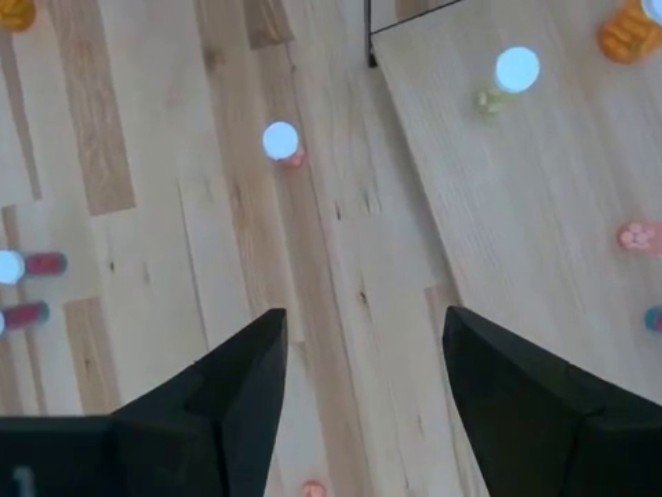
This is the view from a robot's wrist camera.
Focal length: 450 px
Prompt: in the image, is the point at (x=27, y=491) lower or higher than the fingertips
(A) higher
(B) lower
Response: (B)

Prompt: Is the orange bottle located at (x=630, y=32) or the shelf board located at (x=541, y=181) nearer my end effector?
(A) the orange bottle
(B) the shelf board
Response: (B)

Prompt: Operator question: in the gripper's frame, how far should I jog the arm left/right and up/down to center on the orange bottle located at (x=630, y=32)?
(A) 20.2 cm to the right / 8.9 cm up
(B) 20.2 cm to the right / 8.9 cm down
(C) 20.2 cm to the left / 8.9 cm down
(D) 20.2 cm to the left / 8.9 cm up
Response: (A)

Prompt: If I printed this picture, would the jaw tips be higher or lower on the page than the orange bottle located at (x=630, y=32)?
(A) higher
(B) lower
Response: (B)

